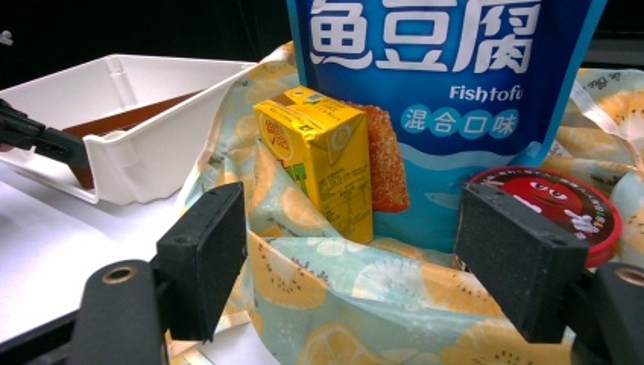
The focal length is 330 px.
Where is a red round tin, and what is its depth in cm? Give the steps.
Location: (550, 199)
Endpoints: (508, 168), (614, 244)
Size in the image = √((614 - 508)² + (244 - 168)²) = 130 px
Real size ≈ 5.9 cm
Depth = focal length × real size / size in the image = 330 × 5.9 / 130 = 15.0 cm
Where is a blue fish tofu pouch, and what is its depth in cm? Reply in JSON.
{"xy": [448, 92], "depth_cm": 17.2}
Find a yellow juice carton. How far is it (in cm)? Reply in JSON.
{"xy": [319, 152], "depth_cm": 17.4}
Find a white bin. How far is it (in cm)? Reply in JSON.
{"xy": [128, 152], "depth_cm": 26.8}
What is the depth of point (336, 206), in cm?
19.8
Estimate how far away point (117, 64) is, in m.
0.501
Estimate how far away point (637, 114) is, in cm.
15.9
